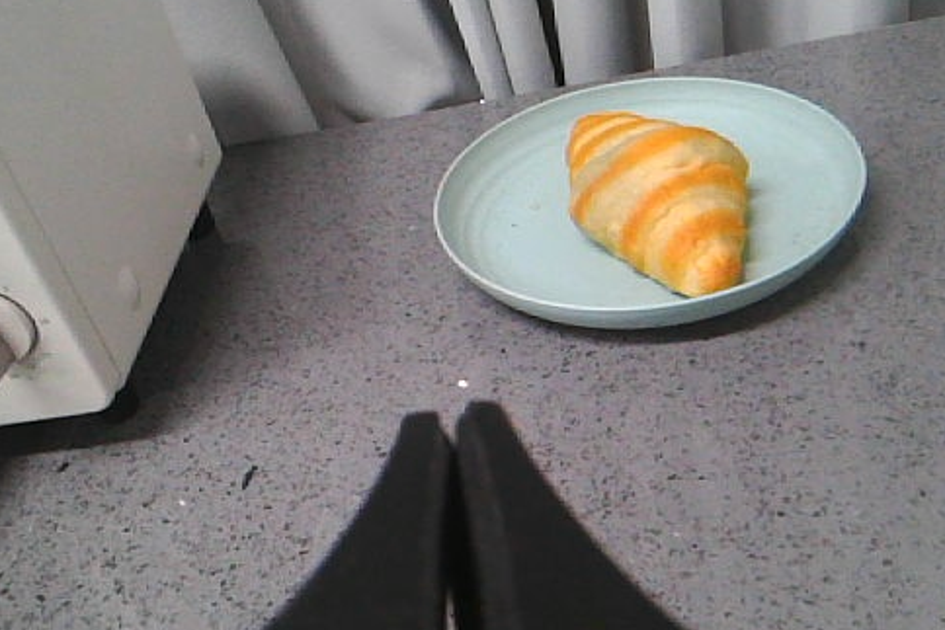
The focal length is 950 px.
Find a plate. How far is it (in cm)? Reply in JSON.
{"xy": [508, 231], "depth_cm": 48.6}
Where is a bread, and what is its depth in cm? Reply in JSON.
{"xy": [658, 192], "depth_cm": 41.7}
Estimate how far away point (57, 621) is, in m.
0.35
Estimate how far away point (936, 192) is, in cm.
44.6
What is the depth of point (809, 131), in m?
0.48
